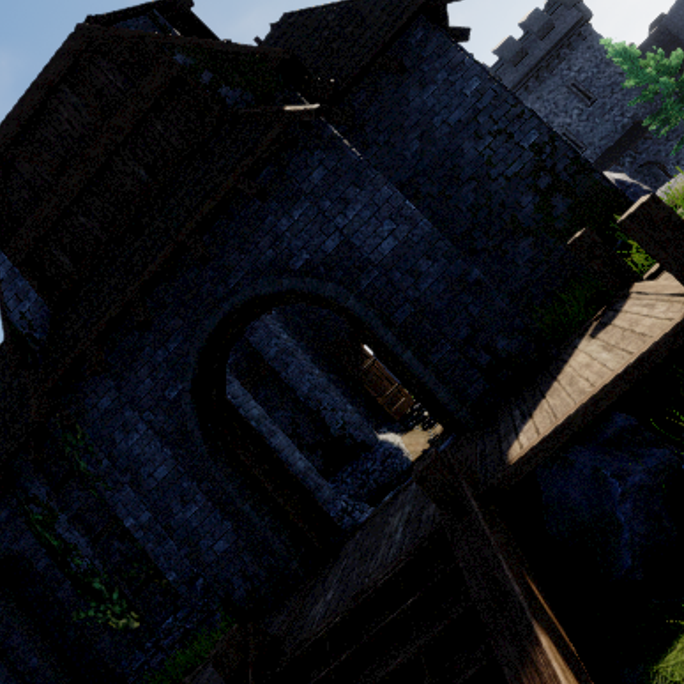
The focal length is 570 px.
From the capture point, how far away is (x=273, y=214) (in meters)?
8.46

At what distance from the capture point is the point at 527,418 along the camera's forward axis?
6413mm

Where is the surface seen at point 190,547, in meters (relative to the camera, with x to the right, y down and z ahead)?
(-2.42, 3.20, 9.27)

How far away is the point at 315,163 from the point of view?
818 centimetres

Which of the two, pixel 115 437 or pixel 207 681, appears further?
pixel 115 437

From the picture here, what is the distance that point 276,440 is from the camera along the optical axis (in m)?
12.3

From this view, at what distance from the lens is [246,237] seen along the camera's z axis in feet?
28.2

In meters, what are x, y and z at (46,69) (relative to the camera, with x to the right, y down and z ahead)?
(-4.99, -4.62, 9.06)

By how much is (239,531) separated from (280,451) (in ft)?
10.0

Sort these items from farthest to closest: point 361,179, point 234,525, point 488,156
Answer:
point 488,156, point 234,525, point 361,179

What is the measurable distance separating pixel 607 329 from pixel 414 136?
5781mm

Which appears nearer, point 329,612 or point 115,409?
point 329,612

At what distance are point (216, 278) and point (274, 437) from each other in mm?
4699

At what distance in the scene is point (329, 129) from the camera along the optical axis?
8083mm

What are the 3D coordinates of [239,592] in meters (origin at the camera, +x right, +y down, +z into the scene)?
(-1.60, 3.84, 9.14)

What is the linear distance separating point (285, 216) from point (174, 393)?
11.0ft

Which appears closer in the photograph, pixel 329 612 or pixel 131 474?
pixel 329 612

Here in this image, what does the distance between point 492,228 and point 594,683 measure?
772 centimetres

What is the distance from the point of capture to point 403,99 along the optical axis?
10730mm

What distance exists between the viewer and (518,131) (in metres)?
10.3

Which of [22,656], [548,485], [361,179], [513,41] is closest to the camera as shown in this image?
[548,485]

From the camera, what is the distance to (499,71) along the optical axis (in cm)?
3961

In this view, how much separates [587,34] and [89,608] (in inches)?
1735
